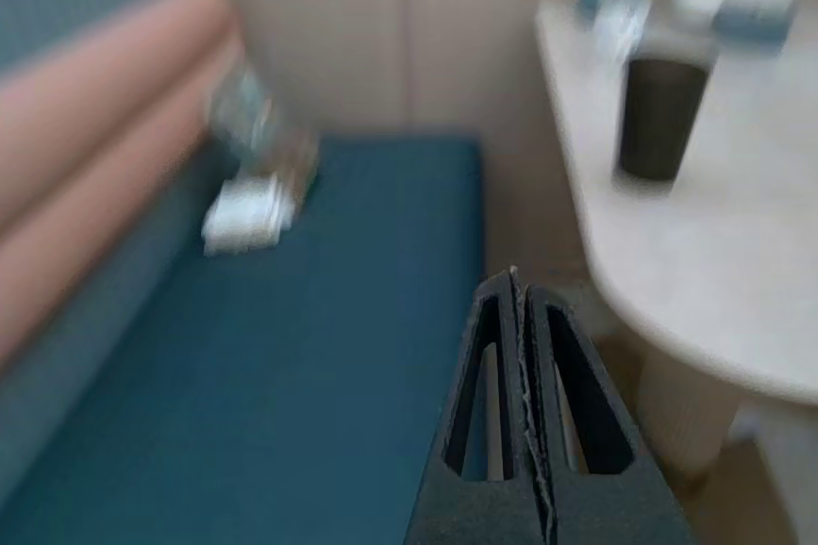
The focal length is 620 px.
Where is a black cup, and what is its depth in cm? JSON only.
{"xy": [665, 82], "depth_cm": 51.8}
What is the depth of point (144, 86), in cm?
88.1
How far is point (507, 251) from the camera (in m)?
1.713
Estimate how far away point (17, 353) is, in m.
0.649
